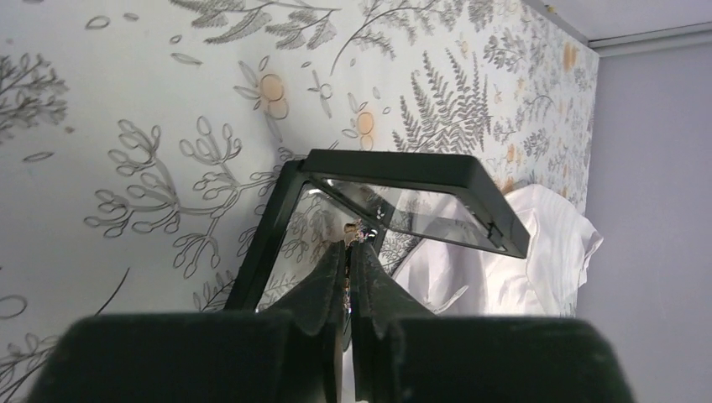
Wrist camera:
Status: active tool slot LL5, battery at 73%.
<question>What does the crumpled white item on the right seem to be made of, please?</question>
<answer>It seems to be made of thin, soft fabric or a similar flexible sheet material.</answer>
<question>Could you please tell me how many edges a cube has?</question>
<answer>Twelve edges</answer>
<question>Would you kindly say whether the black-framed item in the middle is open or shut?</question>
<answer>Open</answer>
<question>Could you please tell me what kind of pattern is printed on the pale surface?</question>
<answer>Leafy plants and branches</answer>
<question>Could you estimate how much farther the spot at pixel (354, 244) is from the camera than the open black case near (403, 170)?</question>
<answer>1.2 inches</answer>
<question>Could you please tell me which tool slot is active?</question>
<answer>LL5</answer>
